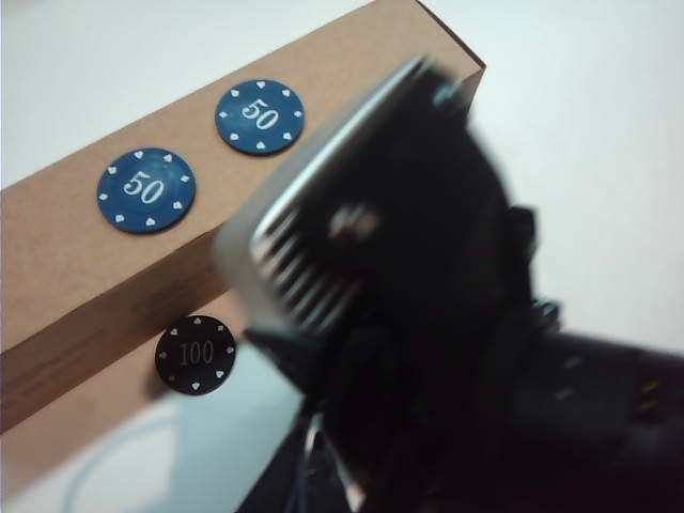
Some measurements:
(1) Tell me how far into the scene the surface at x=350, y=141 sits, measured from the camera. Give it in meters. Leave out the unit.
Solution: 0.084
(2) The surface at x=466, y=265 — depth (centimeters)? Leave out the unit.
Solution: 10.1
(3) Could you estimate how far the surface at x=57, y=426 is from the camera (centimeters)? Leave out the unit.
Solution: 23.1
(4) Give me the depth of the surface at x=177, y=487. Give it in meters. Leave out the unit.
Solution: 0.226
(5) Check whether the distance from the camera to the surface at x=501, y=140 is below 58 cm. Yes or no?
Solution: yes
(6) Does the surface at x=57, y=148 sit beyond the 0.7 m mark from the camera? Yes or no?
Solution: no
